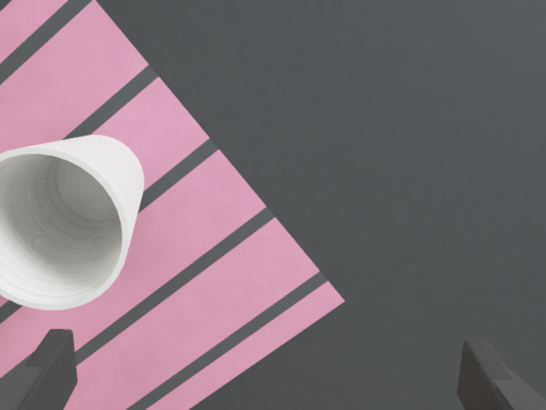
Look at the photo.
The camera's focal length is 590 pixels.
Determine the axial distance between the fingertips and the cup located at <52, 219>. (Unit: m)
0.212 metres
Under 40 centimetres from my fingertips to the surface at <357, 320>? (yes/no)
yes
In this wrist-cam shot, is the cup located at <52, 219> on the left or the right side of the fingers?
left
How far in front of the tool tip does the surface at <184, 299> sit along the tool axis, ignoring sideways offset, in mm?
239 millimetres
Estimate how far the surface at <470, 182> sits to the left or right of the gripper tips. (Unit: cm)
right by 12.6 centimetres
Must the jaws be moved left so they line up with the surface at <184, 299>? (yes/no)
yes
